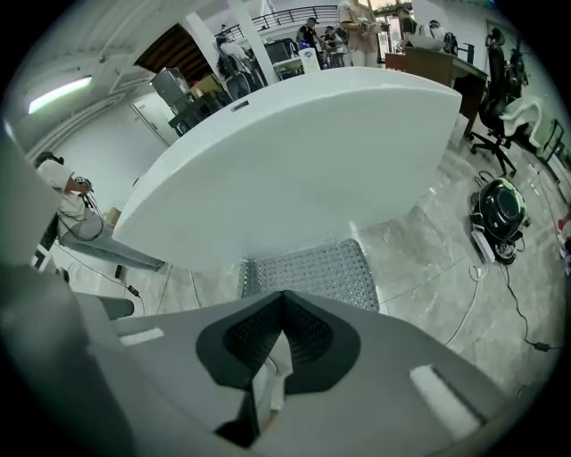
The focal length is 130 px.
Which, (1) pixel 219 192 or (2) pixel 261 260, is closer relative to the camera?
(1) pixel 219 192

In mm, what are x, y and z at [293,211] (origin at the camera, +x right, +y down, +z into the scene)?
(33, -59, 494)

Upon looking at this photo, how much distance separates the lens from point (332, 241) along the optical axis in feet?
2.153

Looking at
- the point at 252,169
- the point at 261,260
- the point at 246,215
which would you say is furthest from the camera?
the point at 261,260

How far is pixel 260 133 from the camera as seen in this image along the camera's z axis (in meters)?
0.274

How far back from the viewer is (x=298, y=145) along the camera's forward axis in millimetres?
306

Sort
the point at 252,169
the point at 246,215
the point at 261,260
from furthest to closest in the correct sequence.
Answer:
the point at 261,260 → the point at 246,215 → the point at 252,169

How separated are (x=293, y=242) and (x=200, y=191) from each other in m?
0.456

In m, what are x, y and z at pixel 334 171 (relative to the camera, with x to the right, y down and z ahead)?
(0.147, -0.167, 0.377)

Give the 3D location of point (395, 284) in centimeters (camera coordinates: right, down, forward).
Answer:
(49.1, 25.4, 47.5)

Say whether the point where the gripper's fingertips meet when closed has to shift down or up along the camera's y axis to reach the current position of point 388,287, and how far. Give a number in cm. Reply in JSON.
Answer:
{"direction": "down", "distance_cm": 21.4}

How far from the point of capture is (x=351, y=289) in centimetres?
51.4

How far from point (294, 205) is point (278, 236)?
193mm

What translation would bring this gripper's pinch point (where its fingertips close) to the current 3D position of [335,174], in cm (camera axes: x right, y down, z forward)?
(16.0, -21.4, 27.8)

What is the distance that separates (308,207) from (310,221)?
0.274 feet

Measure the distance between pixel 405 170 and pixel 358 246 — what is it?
1.260 feet

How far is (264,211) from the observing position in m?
0.479

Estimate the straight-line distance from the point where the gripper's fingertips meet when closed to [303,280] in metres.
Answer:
0.542

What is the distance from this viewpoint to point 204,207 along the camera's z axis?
1.379 feet

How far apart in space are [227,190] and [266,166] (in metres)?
0.140

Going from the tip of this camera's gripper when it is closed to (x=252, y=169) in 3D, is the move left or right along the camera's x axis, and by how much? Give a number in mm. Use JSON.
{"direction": "left", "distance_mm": 82}

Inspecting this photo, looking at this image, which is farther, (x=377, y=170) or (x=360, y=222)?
(x=360, y=222)

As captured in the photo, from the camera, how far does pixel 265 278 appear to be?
2.185 feet

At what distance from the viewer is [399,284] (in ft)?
1.538

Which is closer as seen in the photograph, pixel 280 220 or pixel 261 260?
pixel 280 220

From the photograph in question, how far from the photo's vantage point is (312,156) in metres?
0.334

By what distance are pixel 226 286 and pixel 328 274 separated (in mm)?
582
